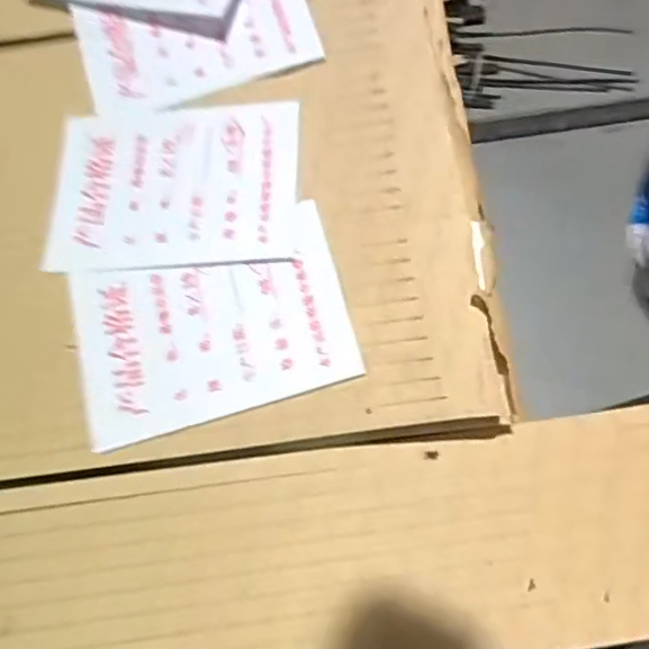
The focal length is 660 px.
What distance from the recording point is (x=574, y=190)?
1.372m

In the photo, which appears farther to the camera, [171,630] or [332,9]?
[332,9]

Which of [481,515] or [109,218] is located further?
[109,218]

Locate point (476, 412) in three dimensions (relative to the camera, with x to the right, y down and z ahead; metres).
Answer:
(0.055, 0.032, 0.240)

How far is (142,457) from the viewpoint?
249 millimetres

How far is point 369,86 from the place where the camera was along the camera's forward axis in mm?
290

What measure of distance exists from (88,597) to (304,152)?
0.628 ft

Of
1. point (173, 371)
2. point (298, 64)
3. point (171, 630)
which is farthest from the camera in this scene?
point (298, 64)

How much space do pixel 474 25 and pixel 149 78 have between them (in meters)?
1.372

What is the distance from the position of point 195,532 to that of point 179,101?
185 mm

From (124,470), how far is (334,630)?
0.096 m

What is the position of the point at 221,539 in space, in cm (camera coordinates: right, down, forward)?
(-3.8, 7.9, 24.5)

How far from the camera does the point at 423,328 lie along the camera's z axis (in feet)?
0.819

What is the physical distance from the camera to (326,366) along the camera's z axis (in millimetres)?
249

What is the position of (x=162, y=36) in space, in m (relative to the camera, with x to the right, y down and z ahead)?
(-0.075, -0.133, 0.310)

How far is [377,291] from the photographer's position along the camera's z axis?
0.843 ft

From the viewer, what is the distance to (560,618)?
0.753 feet

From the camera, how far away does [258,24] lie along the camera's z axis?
0.999 ft

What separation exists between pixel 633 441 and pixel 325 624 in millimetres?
133

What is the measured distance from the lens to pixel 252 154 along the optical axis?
0.934 feet

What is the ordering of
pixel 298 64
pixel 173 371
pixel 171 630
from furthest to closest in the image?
pixel 298 64
pixel 173 371
pixel 171 630

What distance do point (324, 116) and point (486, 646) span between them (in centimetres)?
21.7

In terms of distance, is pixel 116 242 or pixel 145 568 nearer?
pixel 145 568
